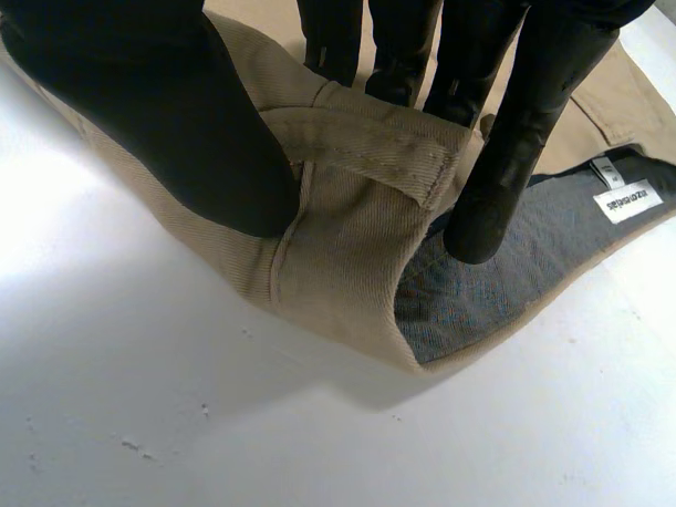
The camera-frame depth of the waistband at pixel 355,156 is 9.3 centimeters.
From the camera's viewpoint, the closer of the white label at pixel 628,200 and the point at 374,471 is the point at 374,471.
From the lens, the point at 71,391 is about 9.4 centimeters away.
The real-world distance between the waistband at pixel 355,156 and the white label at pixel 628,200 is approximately 19.5 centimeters.
